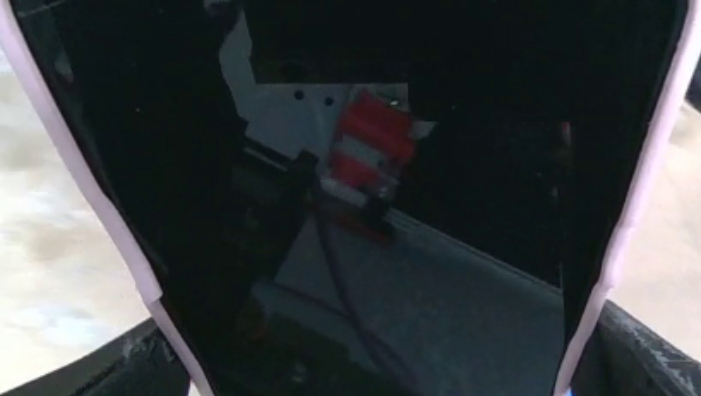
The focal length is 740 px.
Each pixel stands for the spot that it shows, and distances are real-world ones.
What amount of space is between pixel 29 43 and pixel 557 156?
0.191ft

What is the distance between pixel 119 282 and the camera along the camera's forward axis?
0.325 meters

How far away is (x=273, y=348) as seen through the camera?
12.3cm

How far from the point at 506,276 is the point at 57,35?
0.065m

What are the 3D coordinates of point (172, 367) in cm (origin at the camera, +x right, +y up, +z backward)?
(-3.1, -3.0, -13.3)

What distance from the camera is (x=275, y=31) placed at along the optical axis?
7.7cm

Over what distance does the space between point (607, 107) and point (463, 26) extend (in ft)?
0.064

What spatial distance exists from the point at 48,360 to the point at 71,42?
0.878 ft

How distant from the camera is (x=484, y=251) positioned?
10.1 cm

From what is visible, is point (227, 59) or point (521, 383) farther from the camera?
point (521, 383)

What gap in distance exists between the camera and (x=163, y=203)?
0.317 feet

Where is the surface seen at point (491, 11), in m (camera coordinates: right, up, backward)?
(0.014, 0.019, -0.072)

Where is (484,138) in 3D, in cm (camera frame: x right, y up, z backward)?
(1.6, 0.7, -8.6)

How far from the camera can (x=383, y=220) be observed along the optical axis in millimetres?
99

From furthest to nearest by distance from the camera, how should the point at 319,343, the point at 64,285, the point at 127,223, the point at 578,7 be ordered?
1. the point at 64,285
2. the point at 319,343
3. the point at 127,223
4. the point at 578,7

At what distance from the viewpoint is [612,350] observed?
123mm

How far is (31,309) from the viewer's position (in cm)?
31.2

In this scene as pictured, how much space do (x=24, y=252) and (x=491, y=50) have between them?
279mm

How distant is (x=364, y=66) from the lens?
0.261ft

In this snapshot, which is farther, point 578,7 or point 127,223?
point 127,223

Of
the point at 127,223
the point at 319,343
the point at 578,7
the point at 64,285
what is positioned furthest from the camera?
the point at 64,285

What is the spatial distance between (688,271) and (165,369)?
40.7 cm

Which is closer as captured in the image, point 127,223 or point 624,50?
point 624,50
